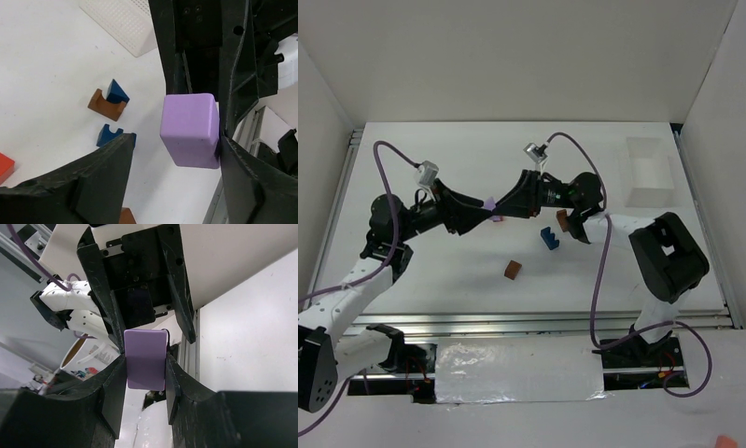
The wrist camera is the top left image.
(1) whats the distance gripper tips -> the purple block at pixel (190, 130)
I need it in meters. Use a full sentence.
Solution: The distance from the fingertips to the purple block at pixel (190, 130) is 0.018 m.
